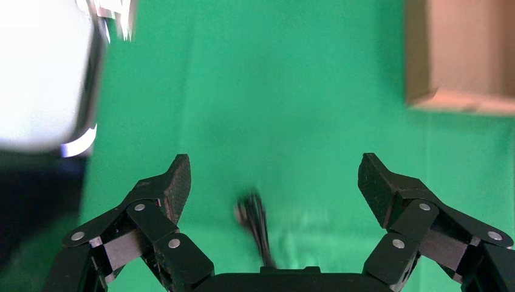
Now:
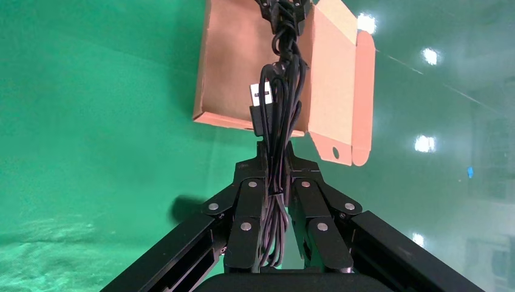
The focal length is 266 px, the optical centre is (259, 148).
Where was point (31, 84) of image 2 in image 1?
[268, 83]
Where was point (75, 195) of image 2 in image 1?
[311, 186]
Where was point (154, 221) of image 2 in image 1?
hidden
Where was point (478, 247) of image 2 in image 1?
out of view
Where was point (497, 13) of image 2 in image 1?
out of view
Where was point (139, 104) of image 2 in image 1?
[355, 91]
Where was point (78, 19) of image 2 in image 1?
[295, 16]
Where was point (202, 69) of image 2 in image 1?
[419, 44]
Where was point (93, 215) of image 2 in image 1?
[328, 205]
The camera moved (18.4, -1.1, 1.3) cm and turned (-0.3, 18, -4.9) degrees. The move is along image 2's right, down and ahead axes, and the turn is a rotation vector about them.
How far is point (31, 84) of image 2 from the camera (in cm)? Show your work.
Match in image 1: (268, 83)
Lens distortion: small
With the camera's turn undone = (268, 83) rotated by (0.3, -18, 4.9) degrees = (188, 76)
Parallax in x = 188 − 31 = 157 px
Pixels from centre = 188 − 259 = -71 px
Depth = (focal length × move right − pixels from centre × move ahead) / parallax = (266 × 18.4 − (-71) × 1.3) / 157 = (4894.4 − (-92.3)) / 157 = 4986.7 / 157 = 31.8 cm
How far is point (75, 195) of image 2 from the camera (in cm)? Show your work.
Match in image 1: (311, 186)
Lens distortion: small
With the camera's turn undone = (311, 186) rotated by (0.3, -18, 4.9) degrees = (223, 185)
Parallax in x = 223 − 75 = 148 px
Pixels from centre = 223 − 259 = -36 px
Depth = (focal length × move right − pixels from centre × move ahead) / parallax = (266 × 18.4 − (-36) × 1.3) / 148 = (4894.4 − (-46.8)) / 148 = 4941.2 / 148 = 33.4 cm
